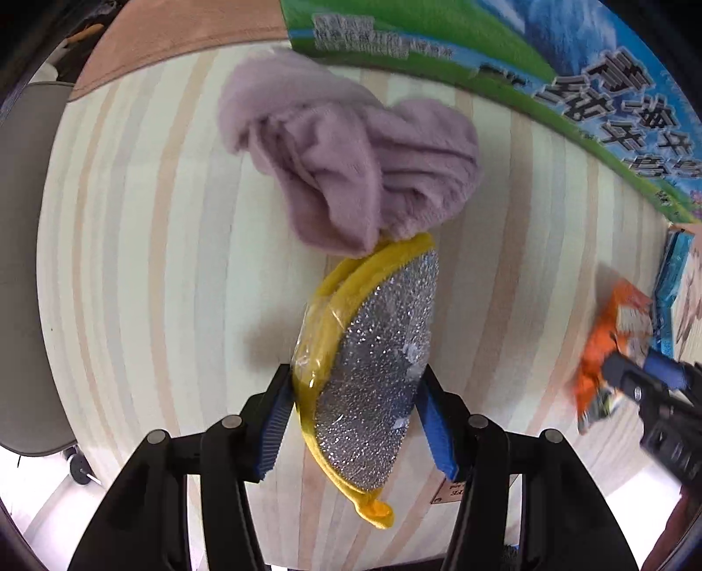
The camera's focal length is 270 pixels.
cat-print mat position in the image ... Cat-print mat not found.
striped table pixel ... (x=153, y=263)
